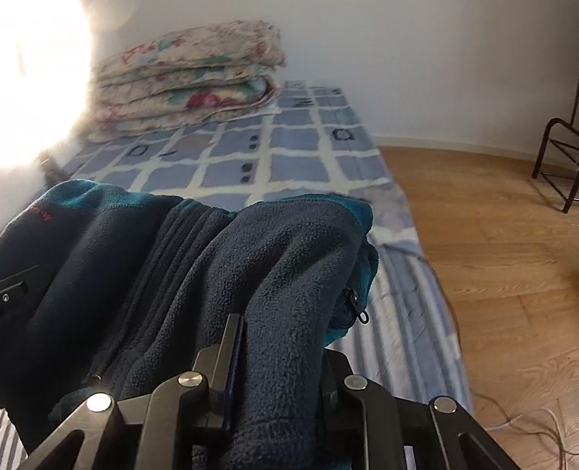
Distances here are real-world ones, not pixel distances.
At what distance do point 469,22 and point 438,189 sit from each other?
92.1cm

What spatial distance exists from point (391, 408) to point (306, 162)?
2.000 ft

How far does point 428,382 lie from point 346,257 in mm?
235

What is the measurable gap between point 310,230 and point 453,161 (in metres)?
1.55

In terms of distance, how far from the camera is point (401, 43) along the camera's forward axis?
3.850 feet

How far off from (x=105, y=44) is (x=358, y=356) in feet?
4.98

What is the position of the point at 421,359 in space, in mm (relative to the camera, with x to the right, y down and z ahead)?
(145, 132, 285)

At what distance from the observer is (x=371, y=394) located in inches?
2.85

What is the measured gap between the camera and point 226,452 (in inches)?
2.53

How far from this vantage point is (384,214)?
0.49 metres

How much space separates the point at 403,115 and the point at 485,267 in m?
0.94

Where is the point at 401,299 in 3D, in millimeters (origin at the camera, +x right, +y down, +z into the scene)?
(137, 77, 344)

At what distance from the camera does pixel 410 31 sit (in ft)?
3.70

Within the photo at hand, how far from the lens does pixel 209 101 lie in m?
0.86

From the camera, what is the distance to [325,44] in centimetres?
121.2

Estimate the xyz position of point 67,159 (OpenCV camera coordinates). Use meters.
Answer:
(-0.768, -0.272, 0.823)

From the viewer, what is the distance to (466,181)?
4.022ft

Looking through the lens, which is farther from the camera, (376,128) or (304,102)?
(376,128)

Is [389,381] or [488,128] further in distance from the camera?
[488,128]

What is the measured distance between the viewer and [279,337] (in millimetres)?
92

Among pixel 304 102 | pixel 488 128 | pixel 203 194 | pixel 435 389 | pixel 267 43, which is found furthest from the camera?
pixel 488 128

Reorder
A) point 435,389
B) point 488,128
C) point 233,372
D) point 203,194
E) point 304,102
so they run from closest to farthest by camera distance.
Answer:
point 233,372 < point 435,389 < point 203,194 < point 304,102 < point 488,128

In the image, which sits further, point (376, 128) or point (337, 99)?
point (376, 128)
